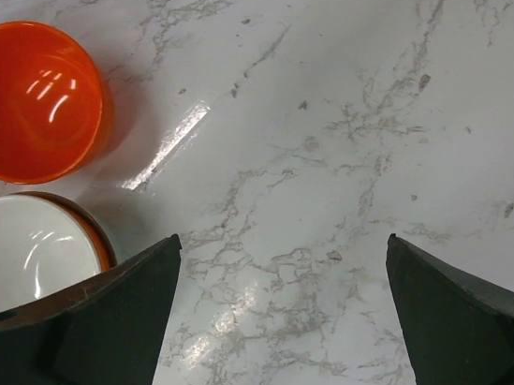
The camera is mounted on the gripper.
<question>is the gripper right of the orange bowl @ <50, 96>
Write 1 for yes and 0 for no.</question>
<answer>1</answer>
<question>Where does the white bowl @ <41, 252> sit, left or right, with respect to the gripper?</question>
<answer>Easy: left.</answer>
